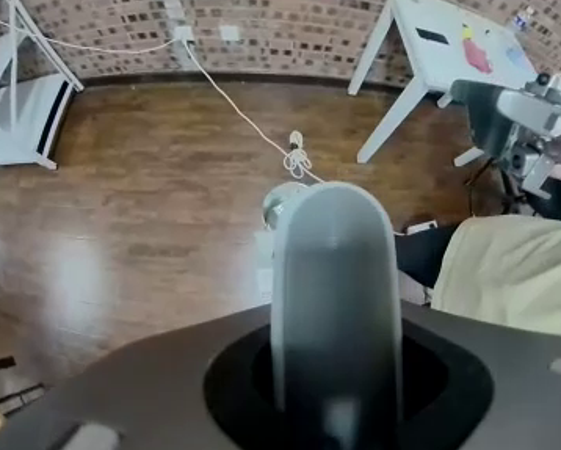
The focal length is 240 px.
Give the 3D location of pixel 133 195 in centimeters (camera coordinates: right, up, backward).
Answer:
(-79.1, 13.2, -123.0)

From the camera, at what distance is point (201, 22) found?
0.919m

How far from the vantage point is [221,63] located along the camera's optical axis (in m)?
1.202

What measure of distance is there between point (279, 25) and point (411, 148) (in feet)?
3.521

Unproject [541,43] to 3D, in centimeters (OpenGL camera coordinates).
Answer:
(153.3, 105.3, -59.4)

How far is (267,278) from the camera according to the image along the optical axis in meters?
1.178

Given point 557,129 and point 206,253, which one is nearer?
point 557,129

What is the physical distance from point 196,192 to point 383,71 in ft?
4.295

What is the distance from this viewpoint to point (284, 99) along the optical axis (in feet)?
4.369

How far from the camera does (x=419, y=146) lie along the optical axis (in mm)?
1302

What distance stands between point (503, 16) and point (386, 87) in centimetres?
86.4

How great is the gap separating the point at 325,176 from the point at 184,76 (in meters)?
1.075

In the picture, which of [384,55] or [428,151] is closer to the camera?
[384,55]

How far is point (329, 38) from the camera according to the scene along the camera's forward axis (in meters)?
0.977

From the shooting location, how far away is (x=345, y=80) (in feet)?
4.229

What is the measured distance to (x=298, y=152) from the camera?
1.242 meters

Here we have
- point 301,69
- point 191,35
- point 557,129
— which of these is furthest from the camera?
point 301,69

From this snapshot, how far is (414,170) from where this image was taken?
4.187 feet

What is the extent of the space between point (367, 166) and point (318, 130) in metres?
0.362

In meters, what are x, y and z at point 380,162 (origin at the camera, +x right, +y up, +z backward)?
(0.583, 0.365, -1.278)

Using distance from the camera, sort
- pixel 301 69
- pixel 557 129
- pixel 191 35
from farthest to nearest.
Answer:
1. pixel 301 69
2. pixel 191 35
3. pixel 557 129

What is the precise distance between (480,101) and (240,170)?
3.859ft

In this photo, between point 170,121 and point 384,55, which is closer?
point 384,55
